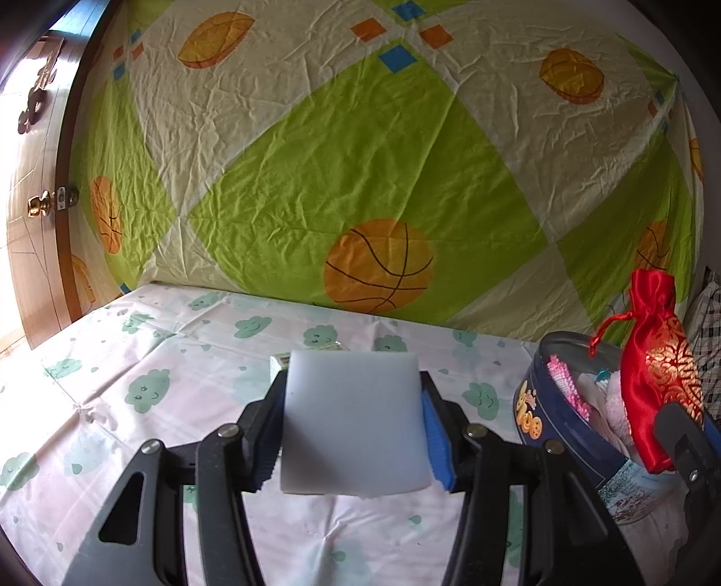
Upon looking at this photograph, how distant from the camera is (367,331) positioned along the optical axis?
1.260 feet

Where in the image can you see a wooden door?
(40, 189)

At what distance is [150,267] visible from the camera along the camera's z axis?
41.9cm

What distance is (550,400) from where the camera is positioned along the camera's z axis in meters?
0.176

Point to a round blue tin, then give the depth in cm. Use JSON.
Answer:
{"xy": [532, 405], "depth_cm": 20.2}

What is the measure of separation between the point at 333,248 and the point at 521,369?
1.013ft

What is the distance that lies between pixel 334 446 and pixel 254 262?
351 mm

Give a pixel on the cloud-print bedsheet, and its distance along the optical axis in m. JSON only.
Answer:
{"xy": [149, 360], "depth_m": 0.249}

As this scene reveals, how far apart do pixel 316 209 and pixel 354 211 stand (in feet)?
0.165

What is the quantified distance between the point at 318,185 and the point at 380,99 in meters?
0.140

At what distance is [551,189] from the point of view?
0.283 m

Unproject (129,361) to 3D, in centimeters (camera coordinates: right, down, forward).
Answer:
(-26.0, 6.2, 24.0)

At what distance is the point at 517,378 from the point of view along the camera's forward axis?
0.993 ft

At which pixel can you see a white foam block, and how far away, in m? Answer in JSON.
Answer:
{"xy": [354, 419], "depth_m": 0.092}

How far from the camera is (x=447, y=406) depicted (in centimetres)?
9.2

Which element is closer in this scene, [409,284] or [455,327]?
[409,284]

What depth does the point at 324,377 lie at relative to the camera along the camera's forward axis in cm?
10.2

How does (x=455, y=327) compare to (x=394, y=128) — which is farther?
(x=455, y=327)

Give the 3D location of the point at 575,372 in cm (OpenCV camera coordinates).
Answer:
(33.2, 9.5, 30.3)

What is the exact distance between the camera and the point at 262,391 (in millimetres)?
248

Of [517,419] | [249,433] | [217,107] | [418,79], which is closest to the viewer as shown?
[249,433]
